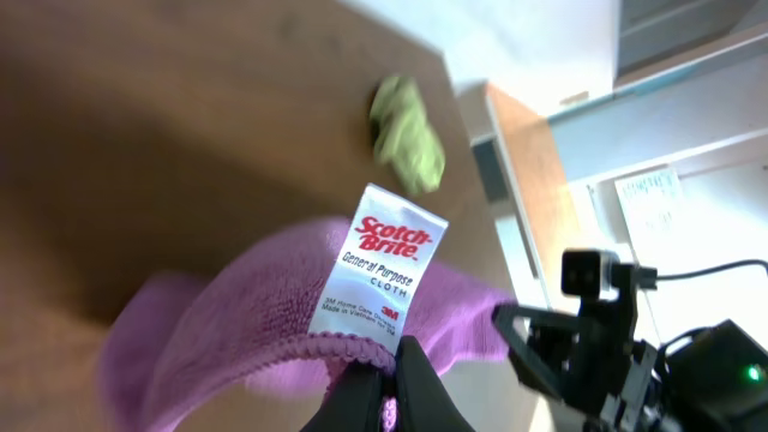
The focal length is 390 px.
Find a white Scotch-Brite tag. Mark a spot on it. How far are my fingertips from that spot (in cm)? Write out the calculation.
Where the fingertips would meet: pixel (382, 354), depth ≈ 9.5 cm
White Scotch-Brite tag: pixel (396, 229), depth ≈ 9.5 cm
Forward = object depth - fingertip depth = 9.5 - 9.5 = 0.0 cm
Right of the fingertips ≈ 0.3 cm
Down from the fingertips ≈ -3.1 cm
Total distance = √(forward² + right² + down²) = √(0.0² + 0.3² + (-3.1)²) = 3.1 cm
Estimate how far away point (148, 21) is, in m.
0.28
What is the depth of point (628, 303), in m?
0.30
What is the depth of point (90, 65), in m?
0.24
